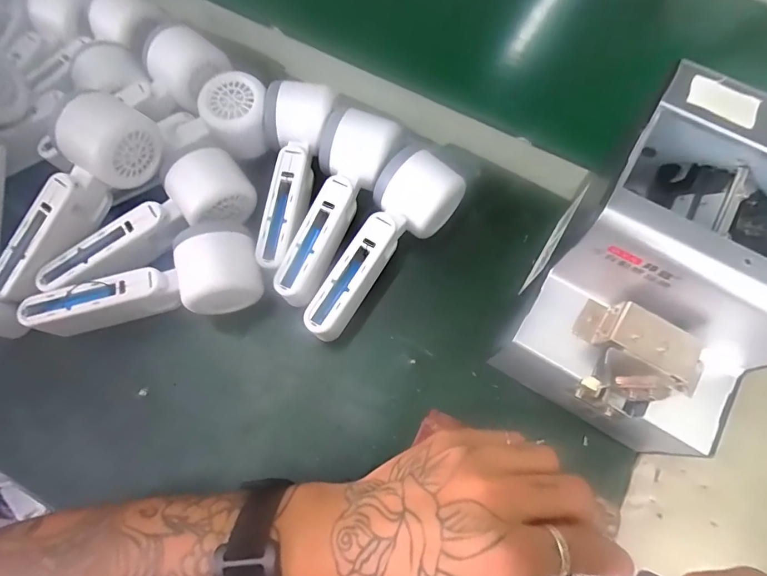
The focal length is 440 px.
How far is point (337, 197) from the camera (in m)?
0.320
